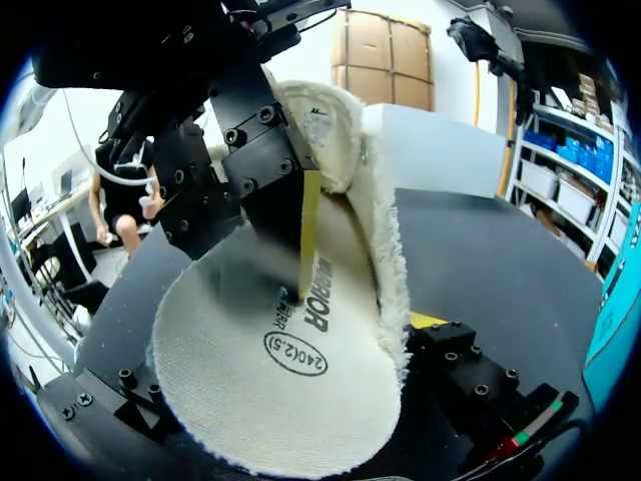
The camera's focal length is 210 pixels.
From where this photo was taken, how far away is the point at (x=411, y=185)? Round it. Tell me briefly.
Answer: I'd say 35 centimeters.
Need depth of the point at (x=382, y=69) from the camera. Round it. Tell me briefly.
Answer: Roughly 110 centimeters from the viewpoint.
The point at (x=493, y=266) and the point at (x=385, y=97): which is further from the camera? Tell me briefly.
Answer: The point at (x=385, y=97) is further away.
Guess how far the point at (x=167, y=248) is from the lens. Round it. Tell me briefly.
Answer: 18 centimeters or so.
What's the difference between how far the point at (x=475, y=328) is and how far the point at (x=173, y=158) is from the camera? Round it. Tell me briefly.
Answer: The gap is 5 centimeters.
